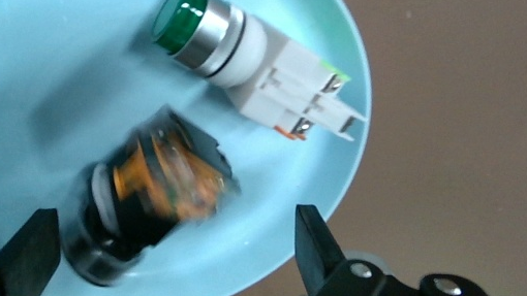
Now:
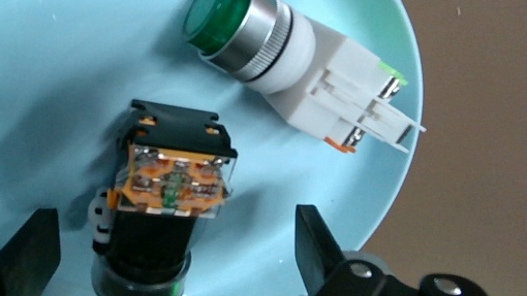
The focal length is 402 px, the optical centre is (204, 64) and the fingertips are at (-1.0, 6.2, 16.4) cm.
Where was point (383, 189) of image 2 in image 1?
[339, 173]
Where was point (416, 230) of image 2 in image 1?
[375, 211]
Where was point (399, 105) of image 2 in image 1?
[349, 99]
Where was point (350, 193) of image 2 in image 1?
[308, 176]
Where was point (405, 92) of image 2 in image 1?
[354, 87]
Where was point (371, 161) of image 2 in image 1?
[324, 148]
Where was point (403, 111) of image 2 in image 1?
[350, 104]
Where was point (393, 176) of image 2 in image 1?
[346, 162]
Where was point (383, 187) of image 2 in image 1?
[338, 171]
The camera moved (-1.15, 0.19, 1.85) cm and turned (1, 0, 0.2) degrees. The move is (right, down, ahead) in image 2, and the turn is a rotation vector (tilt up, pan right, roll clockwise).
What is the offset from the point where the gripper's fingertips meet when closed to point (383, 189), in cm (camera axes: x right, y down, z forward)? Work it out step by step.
Same point in image 1: (339, 173)
Lens distortion: small
Without the rotation = (339, 173) rotated by (-1, 0, -0.2) degrees = (340, 180)
Parallax in x = 340 - 383 = -43 px
Pixels from centre = 340 - 204 = 136 px
Depth = (focal length * move right - pixels from centre * move ahead) / parallax = (402 * (-1.15) - 136 * 1.85) / (-43) = (-462.3 - 251.6) / (-43) = -713.9 / (-43) = 16.6 cm
Right of the camera = (x - centre x) * depth / focal length = (383 - 204) * 16.6 / 402 = 7.4 cm
Down from the camera = (y - centre y) * depth / focal length = (189 - 64) * 16.6 / 402 = 5.2 cm
From the fingertips = (right, down, depth) - fingertips = (7.4, 5.2, 16.6) - (-1.0, 6.2, 16.4) = (8.4, -1.0, 0.2) cm
Would closing now pinch that exact spot? no
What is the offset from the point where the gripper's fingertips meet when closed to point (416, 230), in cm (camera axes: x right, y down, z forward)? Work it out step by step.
Same point in image 1: (375, 211)
Lens distortion: small
Without the rotation = (375, 211) rotated by (-1, 0, -0.2) degrees = (377, 218)
Parallax in x = 377 - 416 = -39 px
Pixels from centre = 377 - 204 = 173 px
Depth = (focal length * move right - pixels from centre * move ahead) / parallax = (402 * (-1.15) - 173 * 1.85) / (-39) = (-462.3 - 320.05) / (-39) = -782.35 / (-39) = 20.1 cm
Right of the camera = (x - centre x) * depth / focal length = (416 - 204) * 20.1 / 402 = 10.6 cm
Down from the camera = (y - centre y) * depth / focal length = (230 - 64) * 20.1 / 402 = 8.3 cm
From the fingertips = (right, down, depth) - fingertips = (10.6, 8.3, 20.1) - (-1.0, 6.2, 16.4) = (11.6, 2.1, 3.7) cm
Would closing now pinch that exact spot? no
